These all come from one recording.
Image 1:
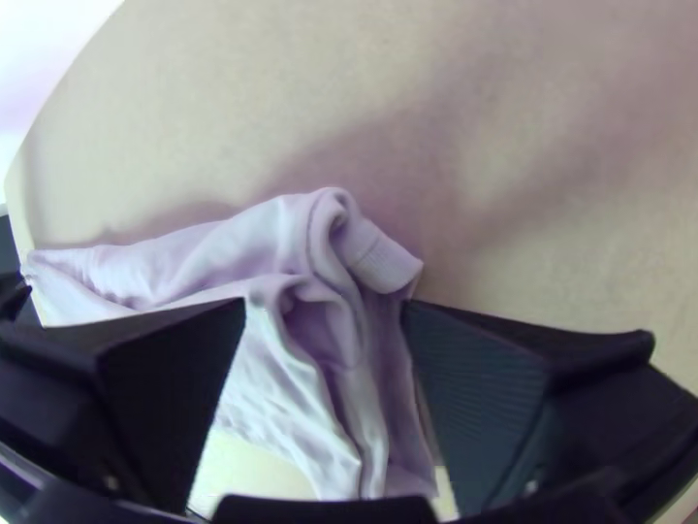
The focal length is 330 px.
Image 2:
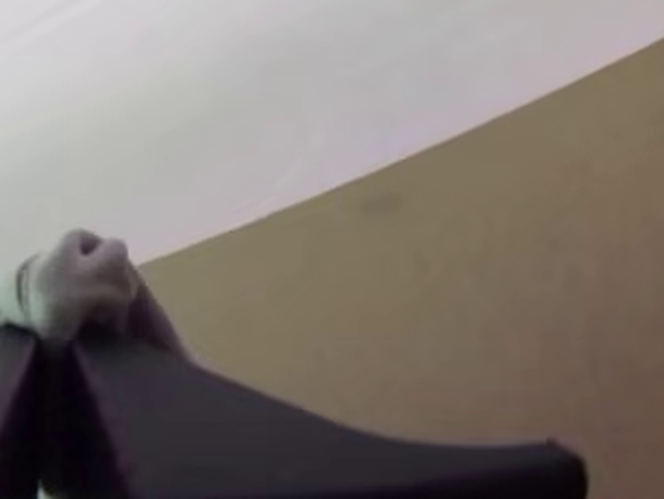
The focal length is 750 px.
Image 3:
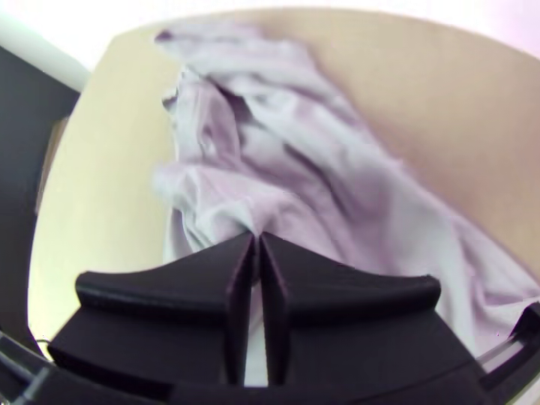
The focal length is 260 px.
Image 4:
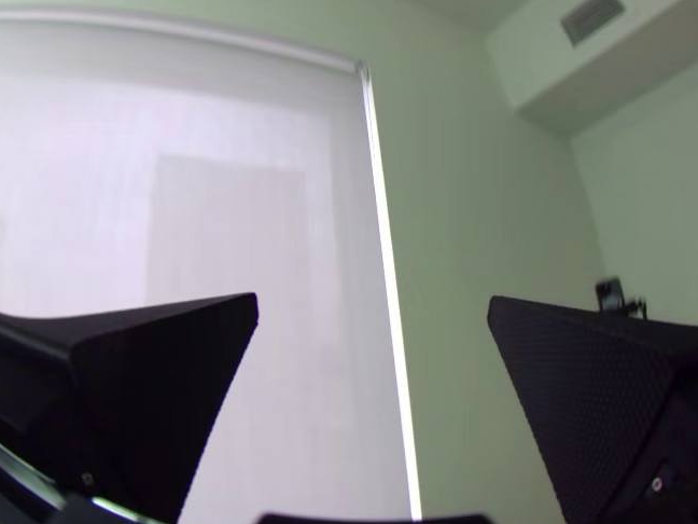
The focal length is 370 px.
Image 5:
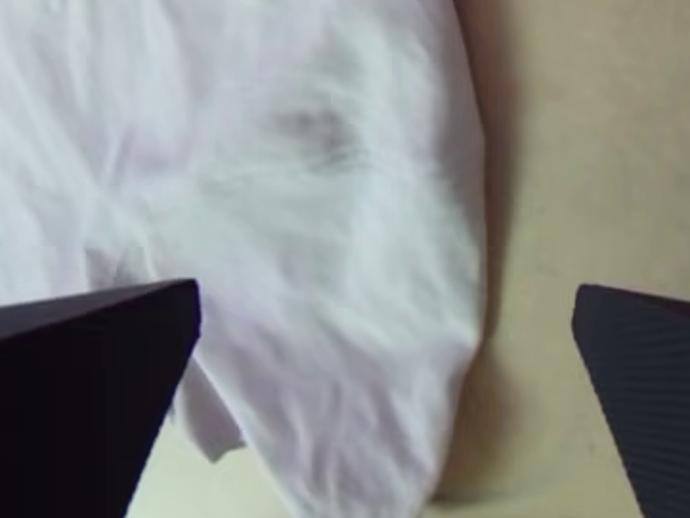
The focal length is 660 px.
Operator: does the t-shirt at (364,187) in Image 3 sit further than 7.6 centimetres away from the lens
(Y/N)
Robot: Y
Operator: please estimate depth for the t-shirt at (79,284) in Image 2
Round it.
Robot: 10 centimetres
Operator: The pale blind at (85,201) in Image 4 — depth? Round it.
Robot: 47 centimetres
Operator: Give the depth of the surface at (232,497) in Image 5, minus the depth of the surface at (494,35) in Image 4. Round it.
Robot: -80 centimetres
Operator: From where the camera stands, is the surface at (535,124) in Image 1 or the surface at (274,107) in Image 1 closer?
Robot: the surface at (535,124) in Image 1
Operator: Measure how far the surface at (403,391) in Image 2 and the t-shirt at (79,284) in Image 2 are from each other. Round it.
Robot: 34 centimetres
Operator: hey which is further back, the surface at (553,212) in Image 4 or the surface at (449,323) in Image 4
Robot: the surface at (553,212) in Image 4
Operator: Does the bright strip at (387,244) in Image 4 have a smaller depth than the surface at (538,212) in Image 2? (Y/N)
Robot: N
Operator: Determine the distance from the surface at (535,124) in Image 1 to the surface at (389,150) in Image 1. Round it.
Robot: 6 centimetres
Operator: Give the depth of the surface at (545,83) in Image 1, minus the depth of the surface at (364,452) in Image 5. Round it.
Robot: -12 centimetres
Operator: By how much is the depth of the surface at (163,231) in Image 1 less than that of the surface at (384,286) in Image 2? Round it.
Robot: 29 centimetres
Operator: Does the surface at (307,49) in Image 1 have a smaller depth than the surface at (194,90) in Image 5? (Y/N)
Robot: Y
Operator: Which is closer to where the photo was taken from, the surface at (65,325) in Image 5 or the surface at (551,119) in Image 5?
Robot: the surface at (65,325) in Image 5
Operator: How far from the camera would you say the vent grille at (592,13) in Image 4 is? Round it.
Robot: 78 centimetres
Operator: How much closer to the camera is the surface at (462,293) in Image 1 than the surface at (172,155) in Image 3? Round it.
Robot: 14 centimetres
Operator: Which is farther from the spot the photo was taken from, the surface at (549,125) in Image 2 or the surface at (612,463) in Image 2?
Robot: the surface at (549,125) in Image 2
